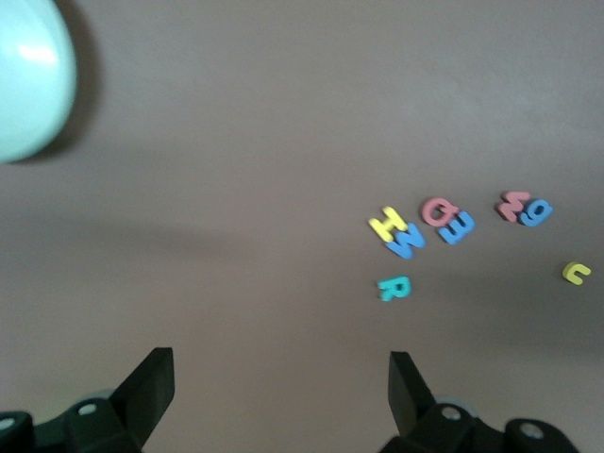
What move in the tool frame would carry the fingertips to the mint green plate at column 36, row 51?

25.0cm to the left, then 21.9cm up, then 20.7cm forward.

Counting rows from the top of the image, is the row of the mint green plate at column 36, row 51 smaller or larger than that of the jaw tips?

Smaller.

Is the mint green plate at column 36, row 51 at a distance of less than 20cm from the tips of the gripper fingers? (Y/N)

N.

